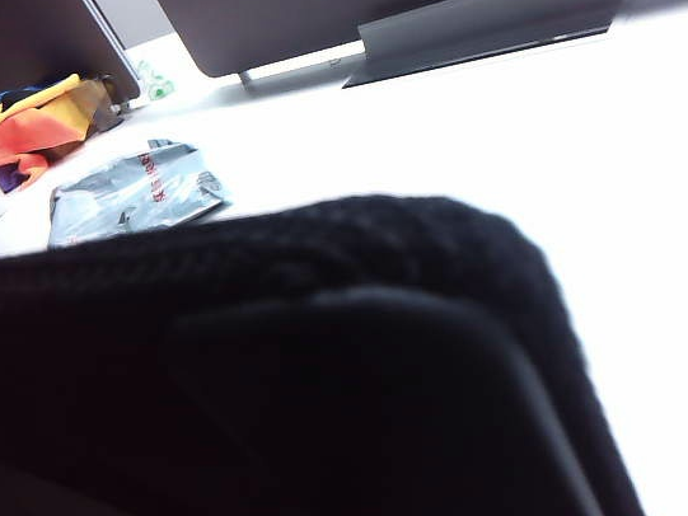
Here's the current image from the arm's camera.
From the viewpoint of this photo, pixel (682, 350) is 292 millimetres away.
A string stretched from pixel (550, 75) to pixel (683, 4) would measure 167 millimetres.
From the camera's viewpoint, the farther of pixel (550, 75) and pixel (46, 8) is pixel (46, 8).
